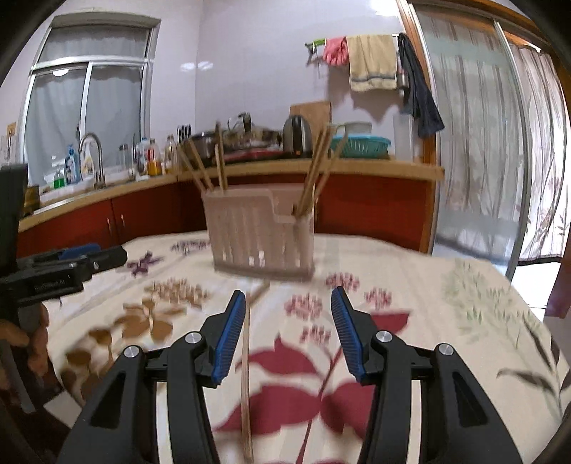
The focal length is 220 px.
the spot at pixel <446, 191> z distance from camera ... 42 inches
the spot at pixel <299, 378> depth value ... 7 inches
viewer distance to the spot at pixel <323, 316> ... 10 inches
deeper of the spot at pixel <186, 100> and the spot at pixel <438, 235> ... The spot at pixel <186, 100>
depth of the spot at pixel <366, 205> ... 24 inches
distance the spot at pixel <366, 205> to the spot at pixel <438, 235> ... 37 inches
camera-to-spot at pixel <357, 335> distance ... 3 inches
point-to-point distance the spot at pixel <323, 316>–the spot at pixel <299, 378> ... 4 inches
